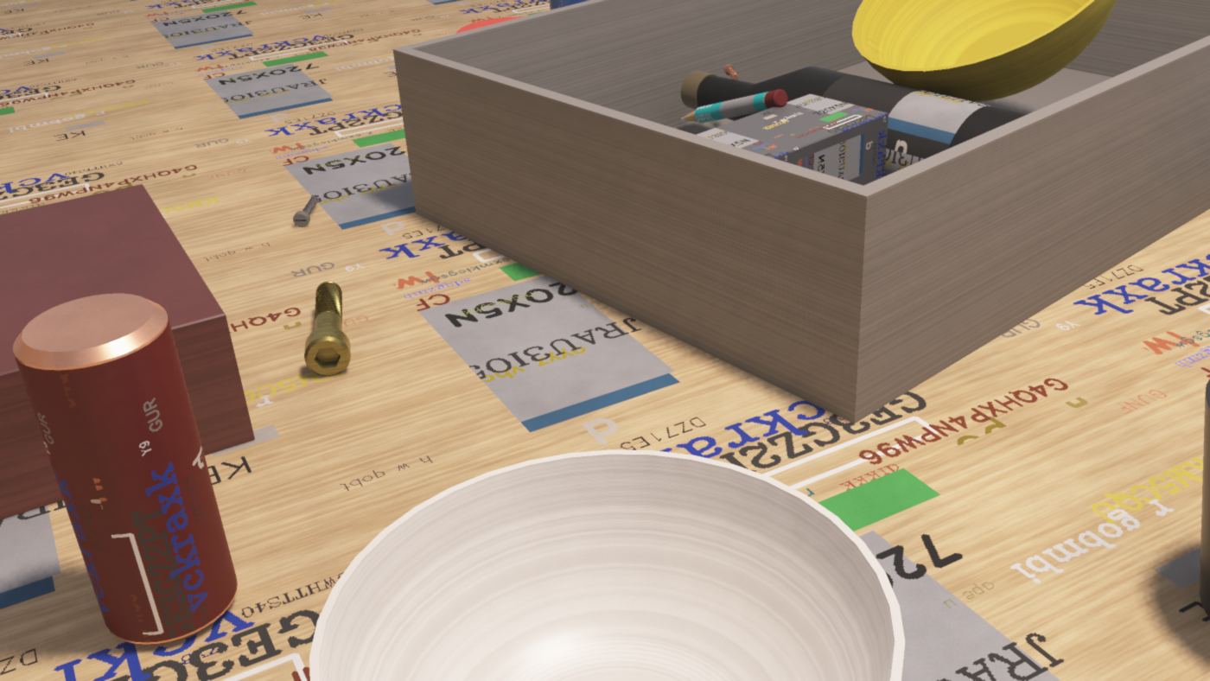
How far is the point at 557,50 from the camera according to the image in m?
0.88

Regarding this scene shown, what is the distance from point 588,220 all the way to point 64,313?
328 millimetres

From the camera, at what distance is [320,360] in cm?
65.2

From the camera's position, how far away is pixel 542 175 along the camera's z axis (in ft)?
2.34

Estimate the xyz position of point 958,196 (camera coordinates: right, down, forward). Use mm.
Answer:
(172, -70, 574)

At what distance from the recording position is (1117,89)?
2.116 ft

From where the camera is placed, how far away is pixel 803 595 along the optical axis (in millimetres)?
422

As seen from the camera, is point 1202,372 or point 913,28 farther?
point 913,28

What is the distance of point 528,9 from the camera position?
1.40 meters

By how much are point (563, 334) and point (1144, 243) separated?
0.37 meters

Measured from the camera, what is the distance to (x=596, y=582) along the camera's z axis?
1.498 feet

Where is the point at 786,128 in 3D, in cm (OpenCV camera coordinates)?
(11.4, -13.3, 73.8)

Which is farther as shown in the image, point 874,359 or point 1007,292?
point 1007,292

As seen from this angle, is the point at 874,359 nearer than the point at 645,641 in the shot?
No

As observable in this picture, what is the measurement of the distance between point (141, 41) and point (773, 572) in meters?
1.19

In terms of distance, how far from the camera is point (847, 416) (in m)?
0.58

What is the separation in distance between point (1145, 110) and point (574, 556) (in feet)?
1.46
